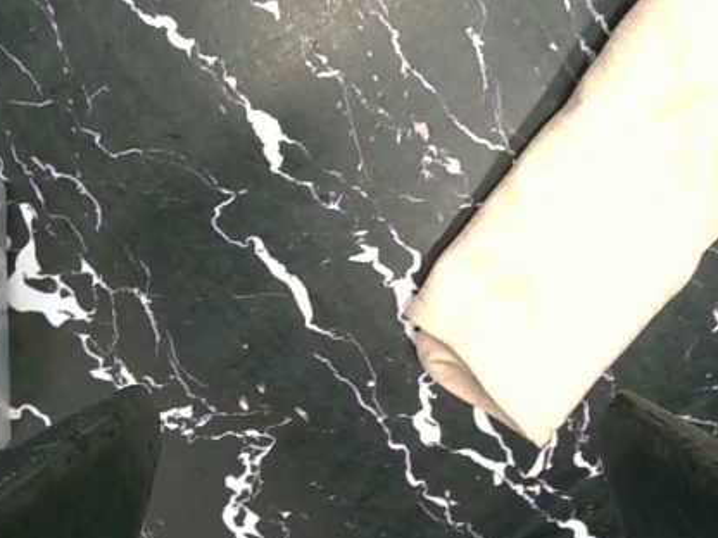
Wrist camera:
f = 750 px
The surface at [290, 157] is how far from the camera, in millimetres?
338 millimetres
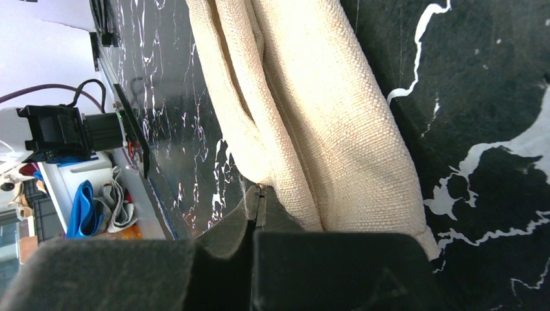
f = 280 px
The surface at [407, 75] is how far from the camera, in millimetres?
87 millimetres
